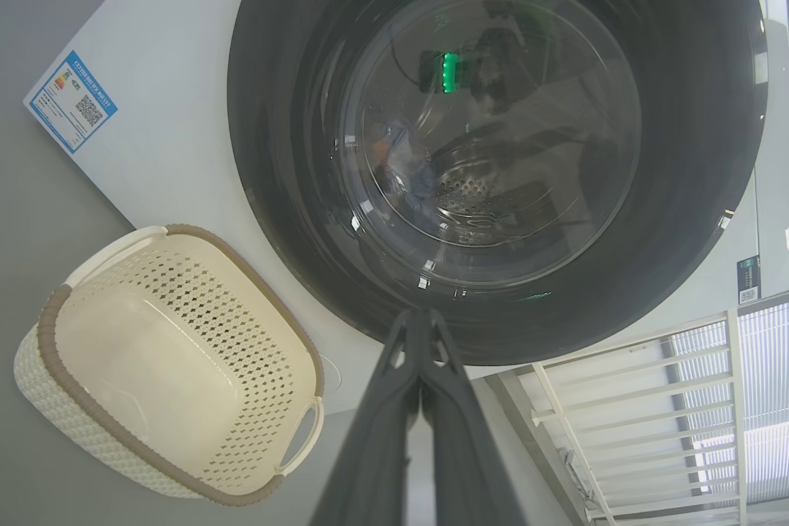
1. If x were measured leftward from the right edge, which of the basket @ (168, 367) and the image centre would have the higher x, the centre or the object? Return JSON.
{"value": "the object"}
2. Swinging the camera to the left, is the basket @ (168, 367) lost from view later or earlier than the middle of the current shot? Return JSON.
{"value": "later"}
